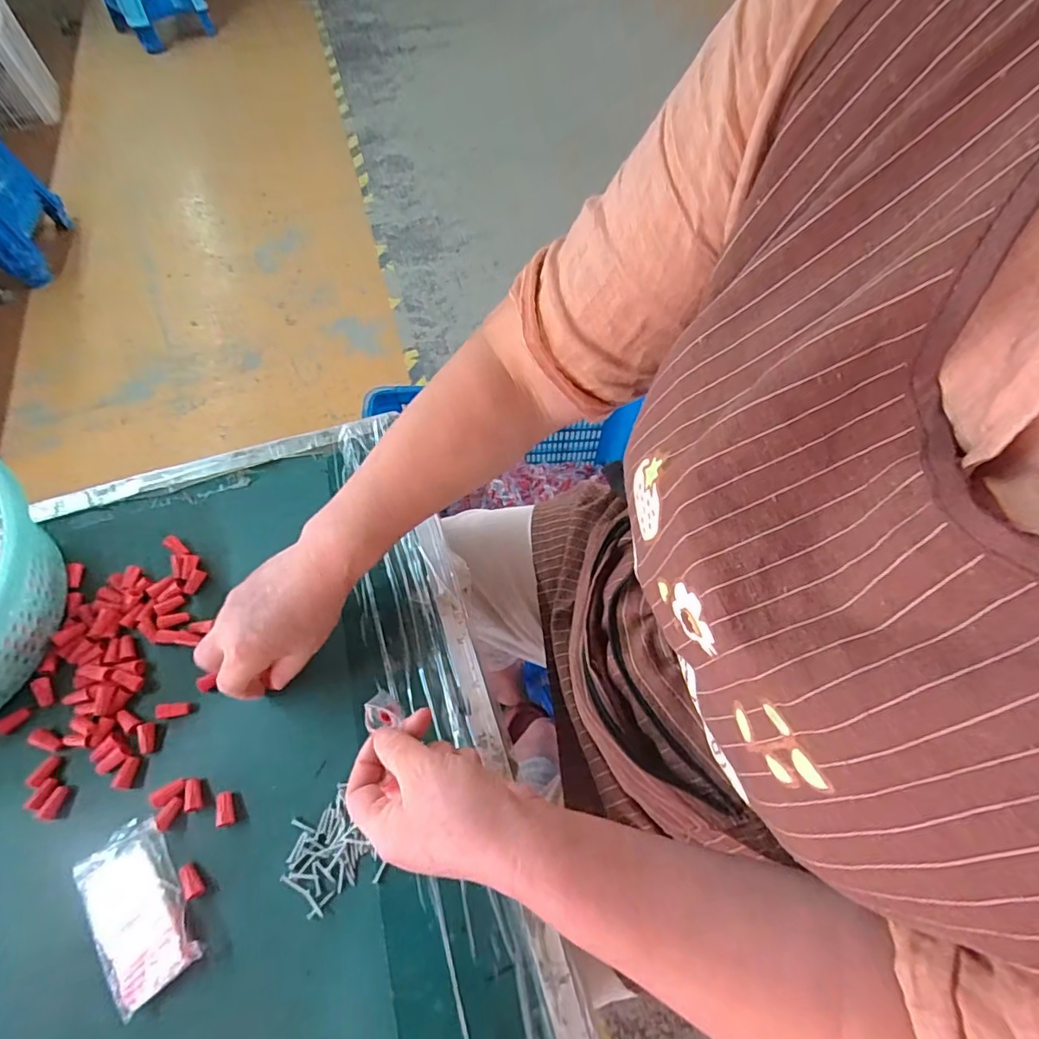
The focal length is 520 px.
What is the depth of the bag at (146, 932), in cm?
35.9
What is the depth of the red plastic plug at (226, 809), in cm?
38.7
